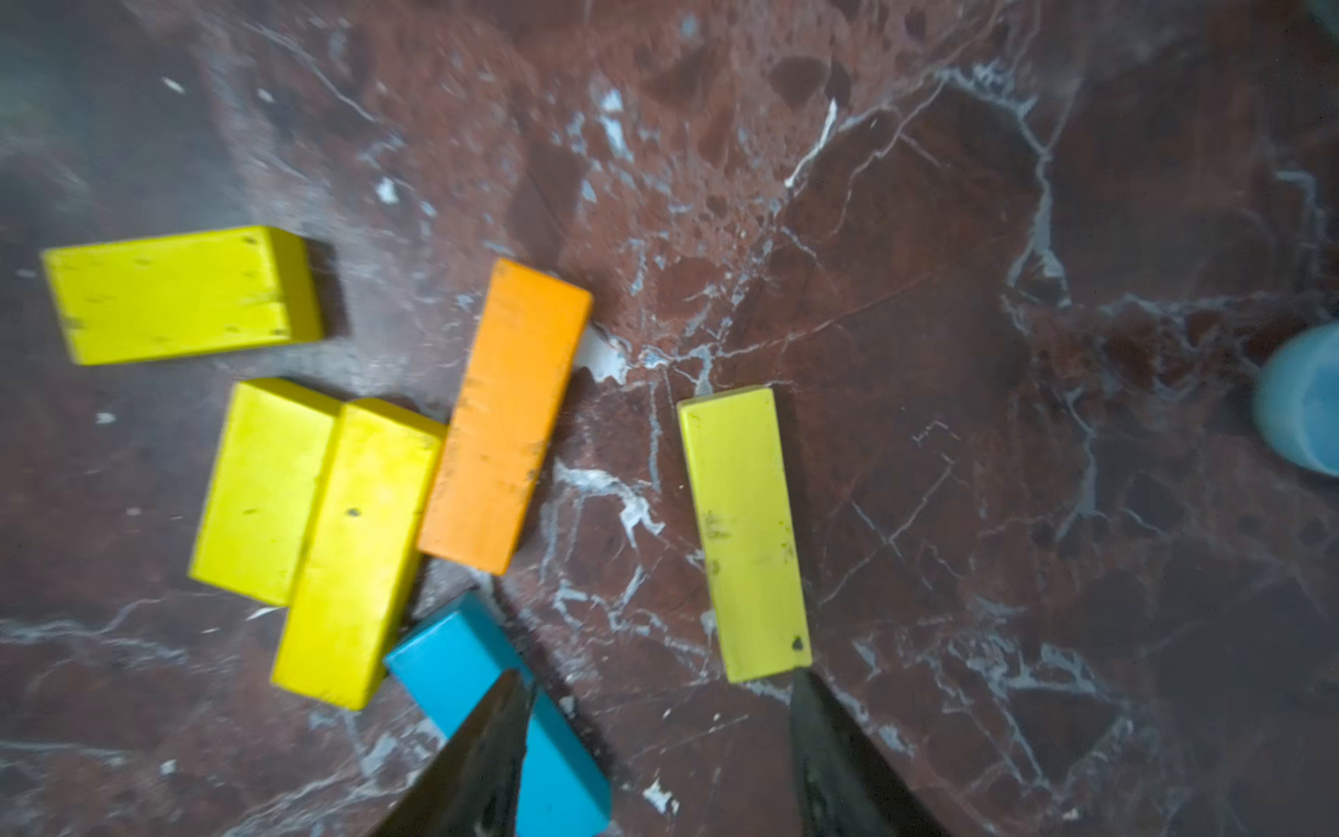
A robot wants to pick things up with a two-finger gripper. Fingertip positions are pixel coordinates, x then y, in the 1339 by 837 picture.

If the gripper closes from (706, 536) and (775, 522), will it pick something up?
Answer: No

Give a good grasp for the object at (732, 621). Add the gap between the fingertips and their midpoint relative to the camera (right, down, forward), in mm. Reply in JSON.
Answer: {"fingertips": [[667, 545], [815, 513]], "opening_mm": 52, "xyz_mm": [30, 35, 161]}

